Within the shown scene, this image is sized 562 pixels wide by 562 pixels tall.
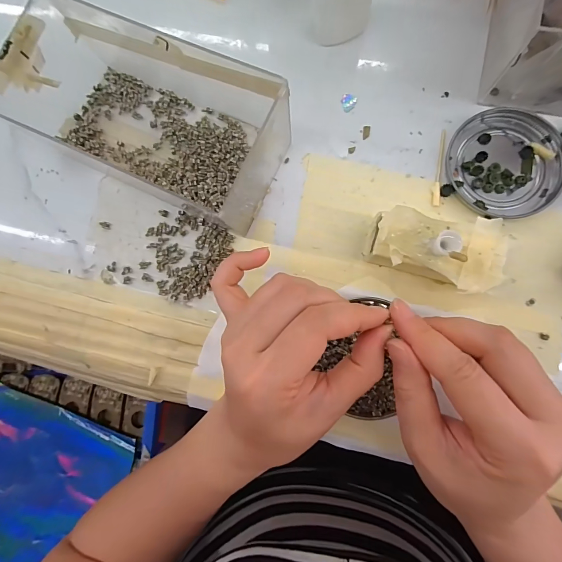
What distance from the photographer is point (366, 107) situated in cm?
25.0

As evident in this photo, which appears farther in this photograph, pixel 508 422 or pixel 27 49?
pixel 27 49

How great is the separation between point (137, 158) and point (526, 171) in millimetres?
293

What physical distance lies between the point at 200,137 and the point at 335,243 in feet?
0.43

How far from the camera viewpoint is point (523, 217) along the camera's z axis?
0.23 meters

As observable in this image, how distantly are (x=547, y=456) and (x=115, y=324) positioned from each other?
0.854 feet

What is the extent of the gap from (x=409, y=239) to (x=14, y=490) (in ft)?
2.30

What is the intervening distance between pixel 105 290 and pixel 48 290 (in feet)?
0.15

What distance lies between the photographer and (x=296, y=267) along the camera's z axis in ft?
0.81

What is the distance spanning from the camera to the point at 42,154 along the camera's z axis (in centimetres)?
27.5

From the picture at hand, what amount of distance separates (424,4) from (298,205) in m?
0.19

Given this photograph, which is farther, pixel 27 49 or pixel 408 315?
pixel 27 49

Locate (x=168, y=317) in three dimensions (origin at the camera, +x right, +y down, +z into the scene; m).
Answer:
(-0.084, 0.027, 0.252)

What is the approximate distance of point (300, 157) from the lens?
0.825 ft

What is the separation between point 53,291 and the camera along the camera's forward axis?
10.22 inches

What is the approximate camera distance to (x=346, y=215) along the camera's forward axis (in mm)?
246

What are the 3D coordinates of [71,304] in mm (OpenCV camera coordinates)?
(-159, 17, 256)

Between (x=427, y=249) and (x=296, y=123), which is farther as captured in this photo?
(x=296, y=123)

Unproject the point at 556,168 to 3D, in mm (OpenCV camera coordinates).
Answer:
(197, -80, 231)

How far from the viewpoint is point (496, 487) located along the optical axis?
149 mm

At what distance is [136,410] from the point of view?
529 millimetres

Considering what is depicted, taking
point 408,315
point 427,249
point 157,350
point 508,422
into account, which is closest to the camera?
point 508,422

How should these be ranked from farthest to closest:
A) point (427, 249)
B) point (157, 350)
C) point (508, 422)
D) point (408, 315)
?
point (157, 350), point (427, 249), point (408, 315), point (508, 422)
